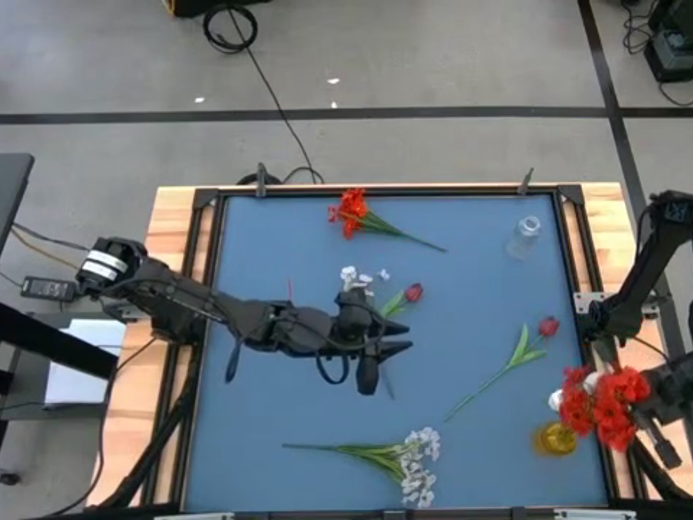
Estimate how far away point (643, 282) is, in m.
0.848
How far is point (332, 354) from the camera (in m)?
0.753
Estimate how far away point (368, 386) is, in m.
0.713
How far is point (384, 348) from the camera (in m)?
0.753
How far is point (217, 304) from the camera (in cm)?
69.9
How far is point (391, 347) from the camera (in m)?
0.761
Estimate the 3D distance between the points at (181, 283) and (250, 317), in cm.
11.3
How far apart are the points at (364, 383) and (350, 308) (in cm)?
11.7
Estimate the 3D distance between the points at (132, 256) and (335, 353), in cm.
35.1
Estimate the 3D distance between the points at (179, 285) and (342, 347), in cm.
26.5
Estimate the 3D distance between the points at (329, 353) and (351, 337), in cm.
5.1
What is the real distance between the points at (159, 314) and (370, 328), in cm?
38.8
